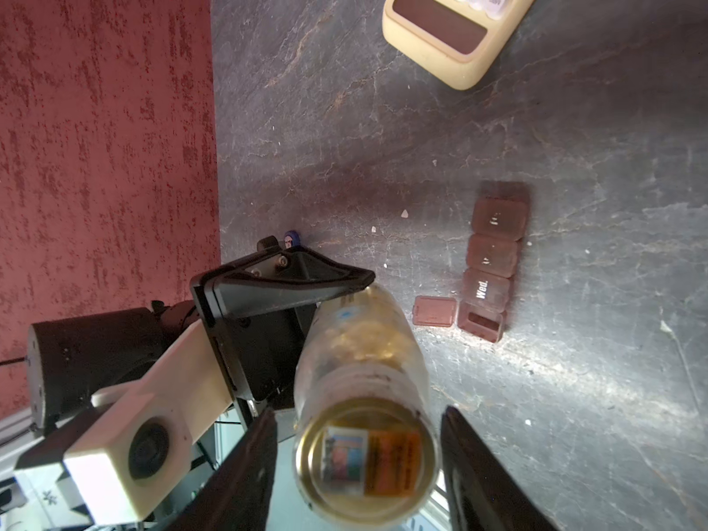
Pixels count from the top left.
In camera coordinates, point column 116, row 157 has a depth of 58.2 cm.
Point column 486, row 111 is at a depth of 25.5 cm.
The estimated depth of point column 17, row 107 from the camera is 48.0 cm.
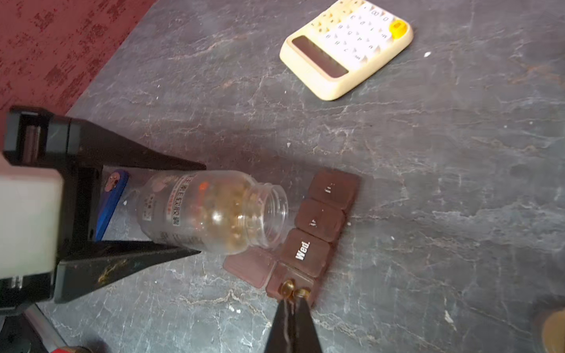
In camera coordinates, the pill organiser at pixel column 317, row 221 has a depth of 23.4 cm.
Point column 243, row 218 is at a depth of 15.3 cm.
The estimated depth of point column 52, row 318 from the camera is 33.7 cm.
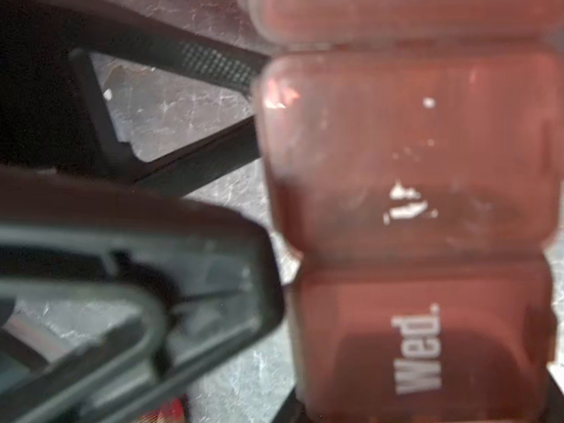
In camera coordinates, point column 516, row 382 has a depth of 6.5 cm.
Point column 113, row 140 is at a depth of 14.5 cm.
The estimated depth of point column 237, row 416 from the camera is 29.7 cm.
